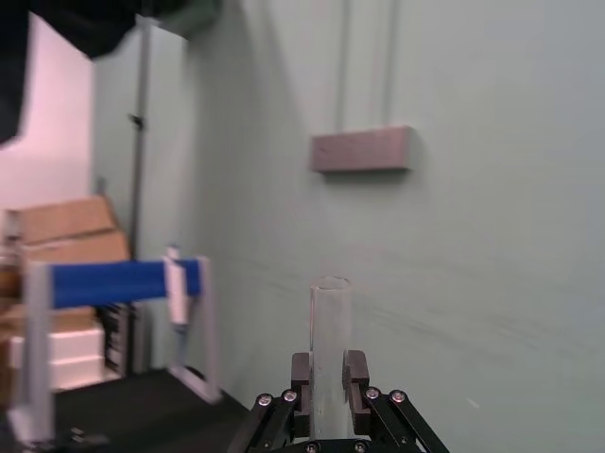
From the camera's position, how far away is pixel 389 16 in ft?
2.662

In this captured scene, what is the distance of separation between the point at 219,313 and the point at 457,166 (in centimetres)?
92.5

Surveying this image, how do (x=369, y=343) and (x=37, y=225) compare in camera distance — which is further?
(x=37, y=225)

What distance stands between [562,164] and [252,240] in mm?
822

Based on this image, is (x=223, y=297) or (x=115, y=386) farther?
(x=223, y=297)

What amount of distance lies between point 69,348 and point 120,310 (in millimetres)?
241

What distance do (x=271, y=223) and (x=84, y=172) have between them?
193.9 centimetres

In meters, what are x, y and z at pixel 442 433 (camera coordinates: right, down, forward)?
(0.268, 0.395, 0.724)

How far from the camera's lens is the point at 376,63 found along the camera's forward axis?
2.742ft

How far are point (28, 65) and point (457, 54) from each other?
1.202 m

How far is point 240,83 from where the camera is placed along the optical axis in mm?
1210

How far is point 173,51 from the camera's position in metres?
1.563

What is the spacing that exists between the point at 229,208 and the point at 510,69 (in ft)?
2.919

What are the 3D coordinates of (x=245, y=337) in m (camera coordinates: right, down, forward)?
(-0.194, 0.336, 1.188)

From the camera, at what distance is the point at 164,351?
5.305 ft

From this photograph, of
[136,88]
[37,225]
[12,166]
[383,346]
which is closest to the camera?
[383,346]

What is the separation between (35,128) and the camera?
7.353 ft

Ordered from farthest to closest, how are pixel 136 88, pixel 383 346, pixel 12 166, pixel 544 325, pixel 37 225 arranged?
pixel 12 166
pixel 136 88
pixel 37 225
pixel 383 346
pixel 544 325

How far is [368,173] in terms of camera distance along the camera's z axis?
85.2 centimetres

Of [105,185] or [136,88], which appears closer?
[136,88]

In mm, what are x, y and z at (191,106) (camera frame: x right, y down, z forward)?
(-447, -494, 1445)

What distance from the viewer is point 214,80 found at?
1.326m

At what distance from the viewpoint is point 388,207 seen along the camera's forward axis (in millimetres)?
815
